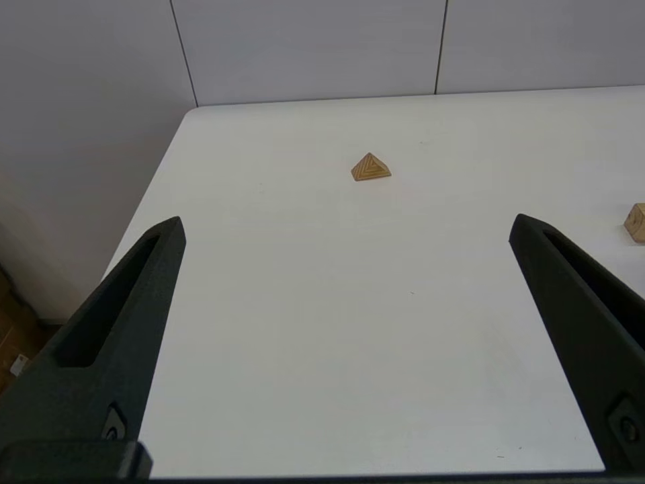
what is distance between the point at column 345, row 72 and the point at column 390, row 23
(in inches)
Estimated: 3.8 in.
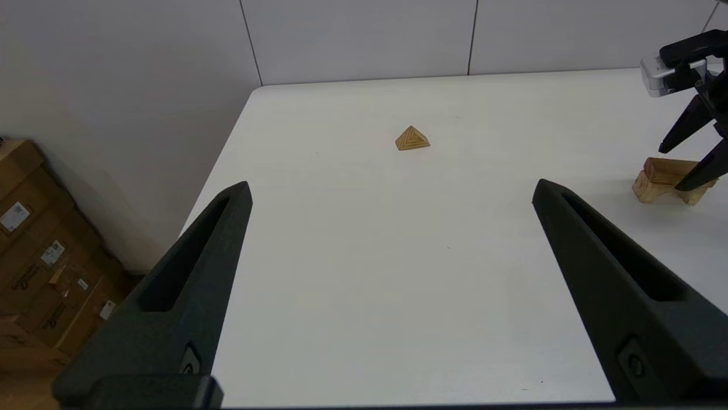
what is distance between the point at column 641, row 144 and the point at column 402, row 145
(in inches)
Estimated: 13.4 in.
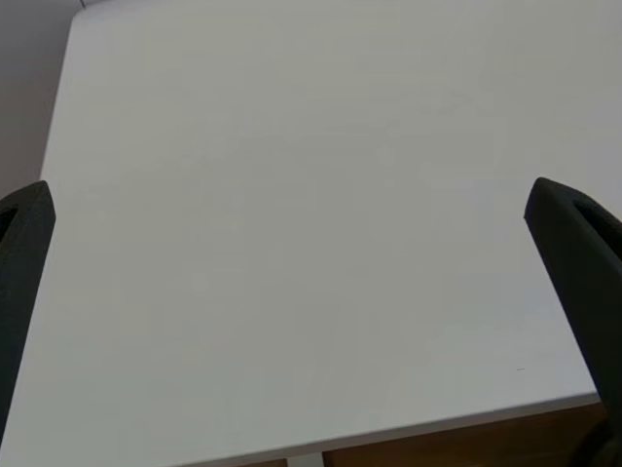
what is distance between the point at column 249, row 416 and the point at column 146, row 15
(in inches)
Estimated: 20.5 in.
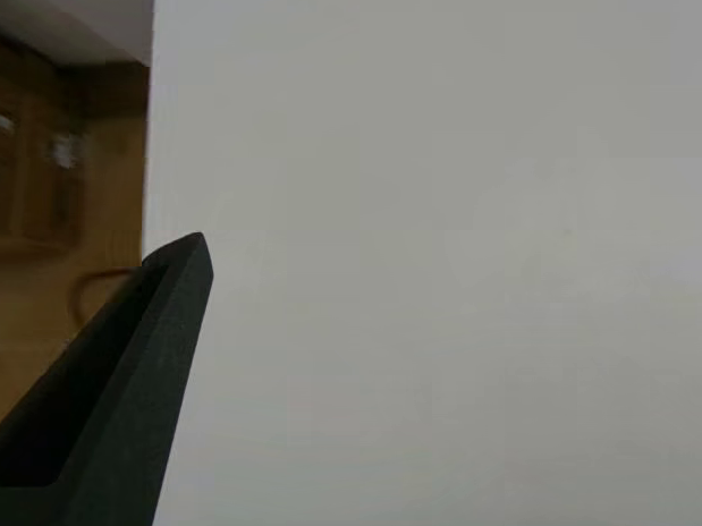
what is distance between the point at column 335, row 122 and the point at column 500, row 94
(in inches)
Estimated: 3.4 in.
